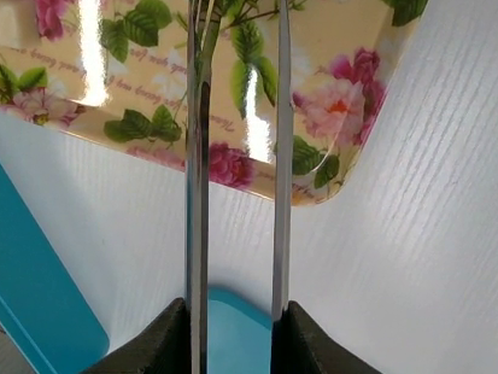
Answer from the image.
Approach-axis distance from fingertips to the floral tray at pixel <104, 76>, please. It's 12.2 centimetres.
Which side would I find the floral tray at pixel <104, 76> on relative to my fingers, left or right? Left, judging by the image.
